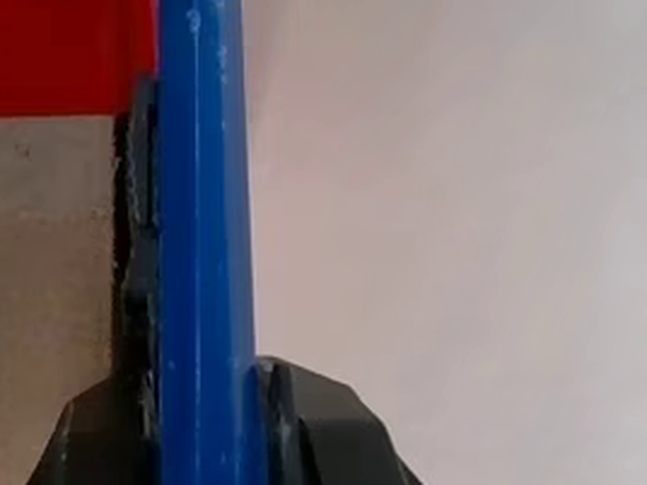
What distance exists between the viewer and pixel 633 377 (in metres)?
0.175

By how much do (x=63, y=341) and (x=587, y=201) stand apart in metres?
0.107

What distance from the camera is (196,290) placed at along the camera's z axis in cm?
7.1

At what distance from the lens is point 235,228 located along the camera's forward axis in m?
0.075

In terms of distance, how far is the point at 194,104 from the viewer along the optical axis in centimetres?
7.8

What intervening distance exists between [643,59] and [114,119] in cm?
10.9

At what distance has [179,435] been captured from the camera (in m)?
0.067

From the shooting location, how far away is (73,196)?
3.93 inches

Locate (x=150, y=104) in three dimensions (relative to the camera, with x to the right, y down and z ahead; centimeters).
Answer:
(-1.6, -1.2, 8.6)

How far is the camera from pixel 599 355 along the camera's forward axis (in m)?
0.174

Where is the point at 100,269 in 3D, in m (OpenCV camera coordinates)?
(-0.024, 0.003, 0.099)

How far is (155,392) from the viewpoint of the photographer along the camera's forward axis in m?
0.074

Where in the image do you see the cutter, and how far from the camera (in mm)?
(201, 100), 78 mm
